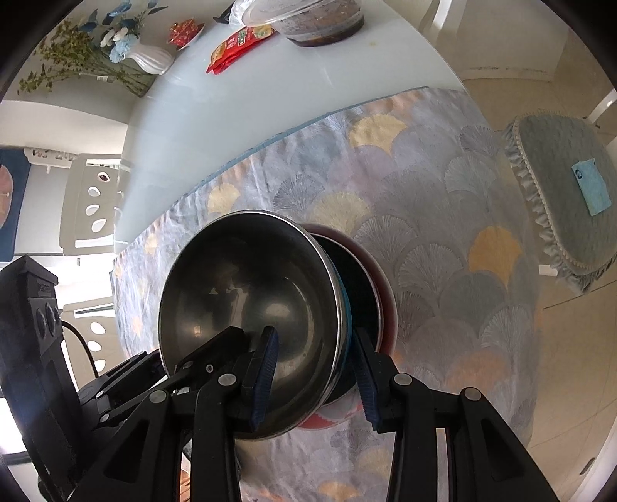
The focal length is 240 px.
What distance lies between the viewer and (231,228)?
0.418ft

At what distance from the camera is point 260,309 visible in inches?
5.86

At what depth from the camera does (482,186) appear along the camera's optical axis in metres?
0.150

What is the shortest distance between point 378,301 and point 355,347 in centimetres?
3.7

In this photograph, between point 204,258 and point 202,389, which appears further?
point 204,258

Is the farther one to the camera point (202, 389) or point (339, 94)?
point (339, 94)

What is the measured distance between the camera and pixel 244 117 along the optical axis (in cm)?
26.3

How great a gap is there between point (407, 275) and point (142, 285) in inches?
16.89

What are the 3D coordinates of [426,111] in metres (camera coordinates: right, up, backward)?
(0.106, 0.148, -0.163)

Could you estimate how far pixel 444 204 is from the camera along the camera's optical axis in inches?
6.50

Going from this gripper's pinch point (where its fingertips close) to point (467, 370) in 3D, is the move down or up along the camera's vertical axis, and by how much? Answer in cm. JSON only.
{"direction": "down", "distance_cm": 4.6}

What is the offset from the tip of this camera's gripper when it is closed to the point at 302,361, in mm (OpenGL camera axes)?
(-6, -16, -5)

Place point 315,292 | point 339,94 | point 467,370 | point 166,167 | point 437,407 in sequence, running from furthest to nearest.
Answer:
point 166,167
point 339,94
point 467,370
point 315,292
point 437,407

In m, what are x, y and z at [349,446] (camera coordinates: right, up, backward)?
(0.042, -0.184, -0.203)

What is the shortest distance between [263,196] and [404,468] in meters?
0.245

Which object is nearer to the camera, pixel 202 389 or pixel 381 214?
pixel 202 389

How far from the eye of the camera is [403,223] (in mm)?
181

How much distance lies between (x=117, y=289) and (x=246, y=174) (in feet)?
1.481

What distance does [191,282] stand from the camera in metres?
0.142

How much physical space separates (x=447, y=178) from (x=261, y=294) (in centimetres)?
17.0

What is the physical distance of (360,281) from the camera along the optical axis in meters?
0.133

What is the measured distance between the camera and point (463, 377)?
0.521ft

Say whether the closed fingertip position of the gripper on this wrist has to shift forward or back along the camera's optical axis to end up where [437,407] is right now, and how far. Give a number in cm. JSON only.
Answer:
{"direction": "back", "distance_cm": 6.6}

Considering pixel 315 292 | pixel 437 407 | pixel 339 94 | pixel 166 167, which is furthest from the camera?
pixel 166 167

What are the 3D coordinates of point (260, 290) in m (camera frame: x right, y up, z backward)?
(-0.032, -0.011, -0.148)

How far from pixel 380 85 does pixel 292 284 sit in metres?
0.229

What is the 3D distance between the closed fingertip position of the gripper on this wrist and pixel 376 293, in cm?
4.3
